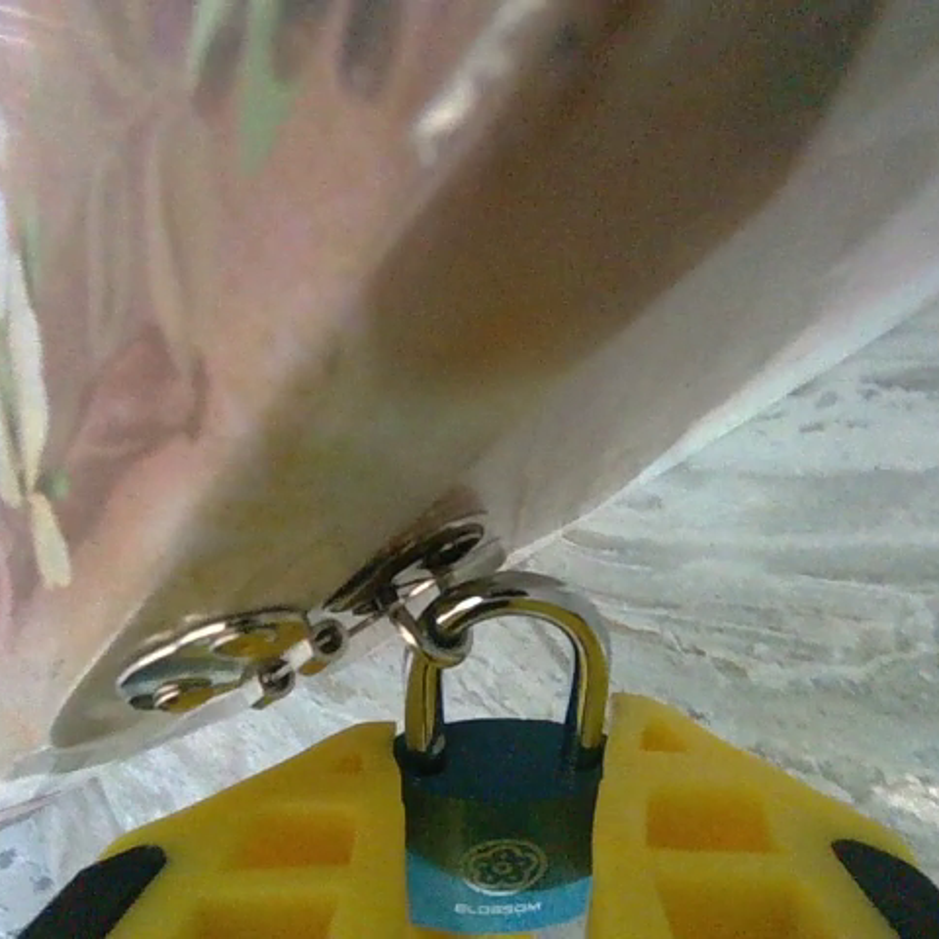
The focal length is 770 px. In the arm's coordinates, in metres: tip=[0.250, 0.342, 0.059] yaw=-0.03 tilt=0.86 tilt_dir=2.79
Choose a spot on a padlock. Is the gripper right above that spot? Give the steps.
Padlock: at (497, 791)
Spot straight below the gripper: (683, 658)
Offset right in the picture ≈ 0.014 m (measured in the arm's xy plane; from this camera angle, the point appears left of the landing spot)
Offset up in the picture ≈ 0.009 m (measured in the arm's xy plane; from this camera angle, the point appears below the landing spot)
Picture right, in the arm's axes = (cos(yaw), sin(yaw)) = (cos(-0.03), sin(-0.03)) = (1.000, -0.030)
Picture up, in the arm's axes = (-sin(yaw), cos(yaw)) = (0.030, 1.000)
Move = offset right × picture right + offset up × picture up = 0.014 × (1.000, -0.030) + 0.009 × (0.030, 1.000) = (0.014, 0.009) m
Target = tip + move = (0.250, 0.342) + (0.014, 0.009) = (0.264, 0.351) m
Length of the move = √(0.014² + 0.009²) = 0.017 m
Lined up (within 0.02 m)? 0.017 < 0.02, so yes
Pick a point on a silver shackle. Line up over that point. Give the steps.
Silver shackle: at (450, 617)
Spot straight below the gripper: (683, 658)
Offset right in the picture ≈ 0.008 m (measured in the arm's xy plane; from this camera angle, the point appears left of the landing spot)
Offset up in the picture ≈ 0.025 m
Picture right, in the arm's axes = (cos(yaw), sin(yaw)) = (cos(-0.03), sin(-0.03)) = (1.000, -0.030)
Picture up, in the arm's axes = (-sin(yaw), cos(yaw)) = (0.030, 1.000)
Move = offset right × picture right + offset up × picture up = 0.008 × (1.000, -0.030) + 0.025 × (0.030, 1.000) = (0.009, 0.025) m
Target = tip + move = (0.250, 0.342) + (0.009, 0.025) = (0.259, 0.367) m
Length of the move = √(0.009² + 0.025²) = 0.027 m
Lined up before the move (within 0.02 m)? 0.027 ≥ 0.02, so no
